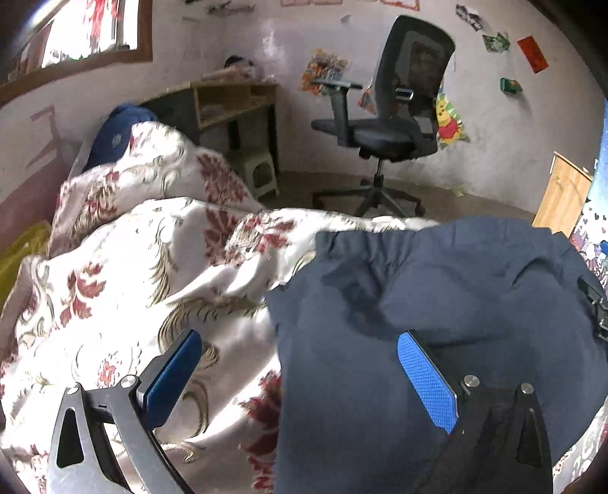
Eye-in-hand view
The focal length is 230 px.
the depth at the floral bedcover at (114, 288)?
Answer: 0.193 m
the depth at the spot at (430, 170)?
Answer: 1.528 m
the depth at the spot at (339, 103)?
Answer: 0.689 m
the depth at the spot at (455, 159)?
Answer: 1.413 m
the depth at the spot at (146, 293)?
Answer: 0.186 m
